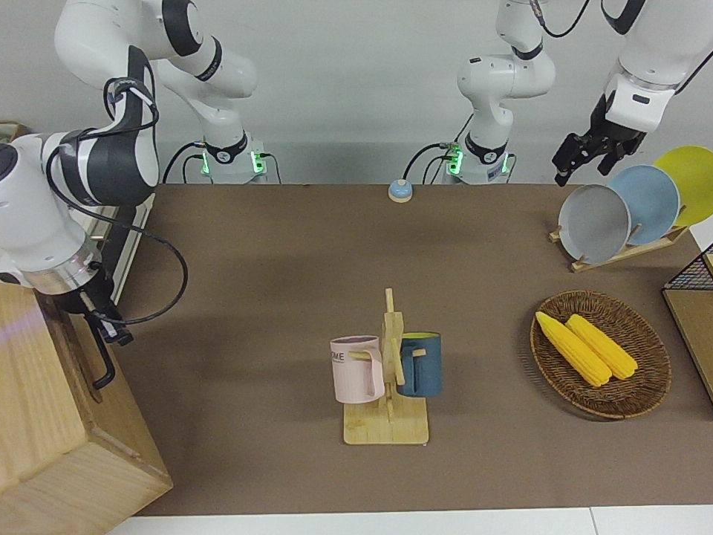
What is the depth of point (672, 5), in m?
0.534
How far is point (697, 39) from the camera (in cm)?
54.6
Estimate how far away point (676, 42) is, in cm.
55.3
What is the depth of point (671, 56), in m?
0.567
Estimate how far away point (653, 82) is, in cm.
59.7
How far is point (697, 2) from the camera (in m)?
0.518
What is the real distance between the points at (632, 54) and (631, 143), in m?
0.194
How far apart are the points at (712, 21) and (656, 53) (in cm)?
6.0
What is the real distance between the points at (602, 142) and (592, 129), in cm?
3.0
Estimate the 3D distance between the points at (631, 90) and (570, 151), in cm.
12.3
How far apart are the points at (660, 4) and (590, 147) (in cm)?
21.1
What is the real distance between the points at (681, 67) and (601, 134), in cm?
13.0
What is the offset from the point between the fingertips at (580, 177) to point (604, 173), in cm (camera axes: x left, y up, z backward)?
-4.4, 0.7, -0.1
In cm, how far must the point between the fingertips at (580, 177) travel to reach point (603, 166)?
4.5
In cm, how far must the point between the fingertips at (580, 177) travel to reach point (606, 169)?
4.5
